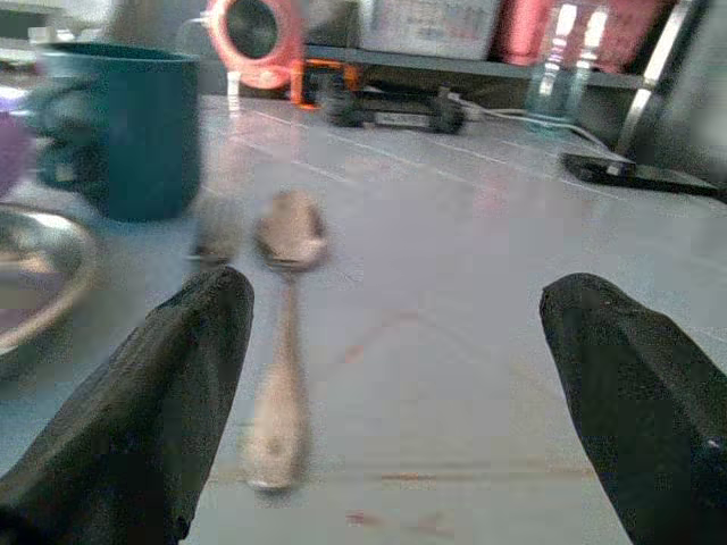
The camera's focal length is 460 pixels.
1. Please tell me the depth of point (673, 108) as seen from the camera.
74 centimeters
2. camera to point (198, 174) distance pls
27 centimeters
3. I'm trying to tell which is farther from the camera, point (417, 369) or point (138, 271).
Point (138, 271)
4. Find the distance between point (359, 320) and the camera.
20 centimeters
